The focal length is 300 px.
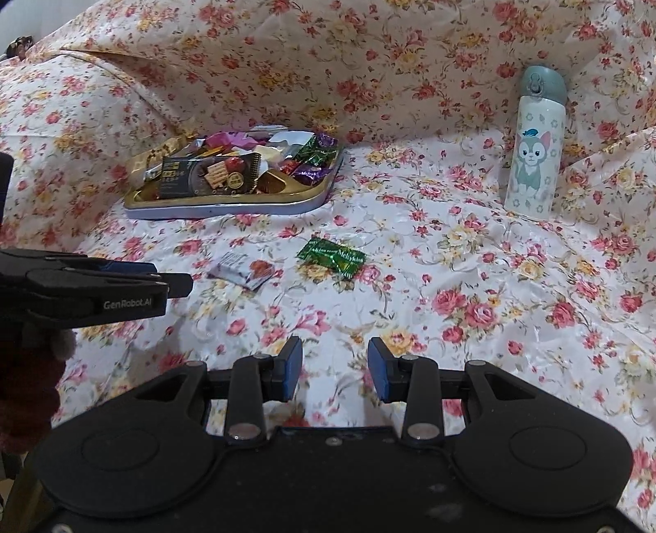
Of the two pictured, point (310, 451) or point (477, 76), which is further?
point (477, 76)

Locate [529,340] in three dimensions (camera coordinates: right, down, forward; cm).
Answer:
(15.1, 5.6, 20.0)

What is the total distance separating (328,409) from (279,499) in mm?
152

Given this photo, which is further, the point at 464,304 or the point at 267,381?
the point at 464,304

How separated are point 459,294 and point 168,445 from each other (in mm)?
239

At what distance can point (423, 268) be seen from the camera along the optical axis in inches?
10.57

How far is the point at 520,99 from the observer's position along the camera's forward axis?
11.33 inches

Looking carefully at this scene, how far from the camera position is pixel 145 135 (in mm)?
420

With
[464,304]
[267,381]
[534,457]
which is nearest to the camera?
[534,457]

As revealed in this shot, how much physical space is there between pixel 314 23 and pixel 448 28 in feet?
0.538

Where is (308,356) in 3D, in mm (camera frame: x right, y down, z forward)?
(-20, 63, 212)

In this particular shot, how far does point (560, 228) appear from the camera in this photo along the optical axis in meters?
0.294

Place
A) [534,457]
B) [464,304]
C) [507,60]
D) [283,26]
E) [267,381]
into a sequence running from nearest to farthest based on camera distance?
[534,457] → [267,381] → [464,304] → [507,60] → [283,26]

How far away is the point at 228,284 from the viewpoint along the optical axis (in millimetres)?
269

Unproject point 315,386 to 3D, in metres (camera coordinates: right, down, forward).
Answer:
(-0.014, 0.079, 0.195)

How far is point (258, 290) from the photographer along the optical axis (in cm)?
26.1

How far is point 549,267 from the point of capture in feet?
0.825

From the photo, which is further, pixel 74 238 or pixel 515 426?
pixel 74 238

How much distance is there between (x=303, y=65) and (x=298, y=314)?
1.093 ft

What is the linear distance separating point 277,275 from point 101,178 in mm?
364

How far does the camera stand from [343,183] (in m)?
0.389

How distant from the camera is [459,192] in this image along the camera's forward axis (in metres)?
0.365

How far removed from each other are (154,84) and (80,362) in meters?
0.461
